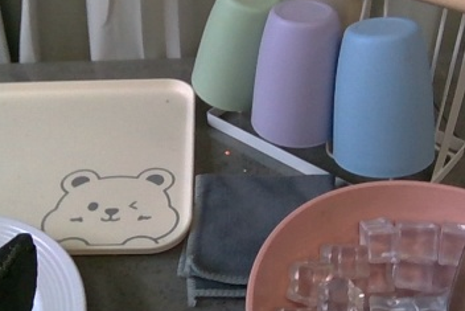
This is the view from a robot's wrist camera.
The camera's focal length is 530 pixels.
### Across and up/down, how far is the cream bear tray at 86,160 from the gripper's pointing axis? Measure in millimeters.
It's 130 millimeters left and 208 millimeters down.

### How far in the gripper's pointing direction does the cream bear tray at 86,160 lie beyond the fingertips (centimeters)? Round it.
Estimated 35 centimeters.

